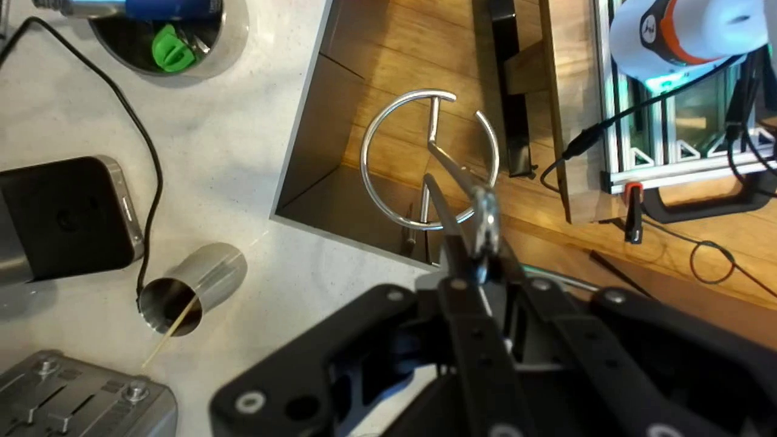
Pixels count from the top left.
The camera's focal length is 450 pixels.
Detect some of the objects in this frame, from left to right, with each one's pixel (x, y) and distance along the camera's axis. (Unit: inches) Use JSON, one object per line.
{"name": "silver toaster", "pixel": [47, 394], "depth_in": 27.1}
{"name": "black electronic device", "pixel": [61, 219], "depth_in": 26.6}
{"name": "green plastic clip", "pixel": [170, 53], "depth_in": 23.1}
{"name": "metal cup", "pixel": [215, 271], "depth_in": 24.5}
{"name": "metal cup", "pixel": [218, 42], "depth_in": 21.2}
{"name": "black cable", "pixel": [589, 137], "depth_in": 30.2}
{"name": "black clamp", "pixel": [634, 192], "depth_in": 30.8}
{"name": "white robot", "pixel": [663, 45], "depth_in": 23.8}
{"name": "black cable", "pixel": [748, 85], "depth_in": 27.7}

